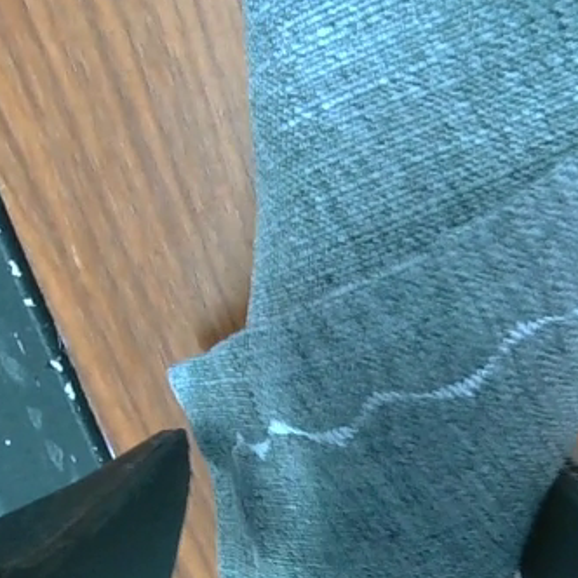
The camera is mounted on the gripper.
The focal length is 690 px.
Are you pointing at the napkin at <476, 194> closely enough that the miss is under 2 inches? Answer yes or no. No
